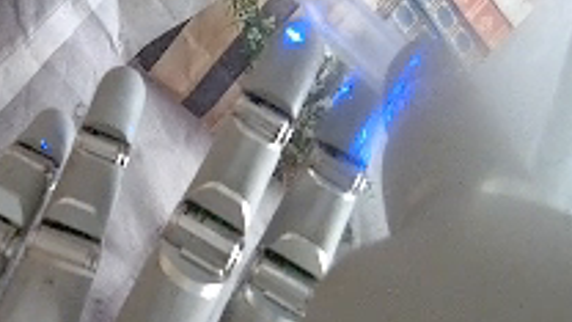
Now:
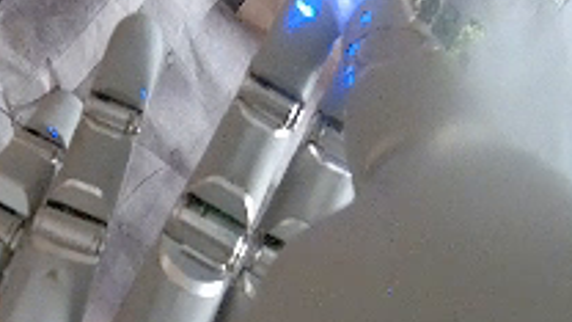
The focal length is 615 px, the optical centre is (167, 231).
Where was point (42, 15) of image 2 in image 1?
out of view
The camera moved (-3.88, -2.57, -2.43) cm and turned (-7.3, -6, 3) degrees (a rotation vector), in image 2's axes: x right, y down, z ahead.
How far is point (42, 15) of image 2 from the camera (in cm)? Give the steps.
Match in image 1: out of view, so can't triangulate
Depth ~ 65.7 cm
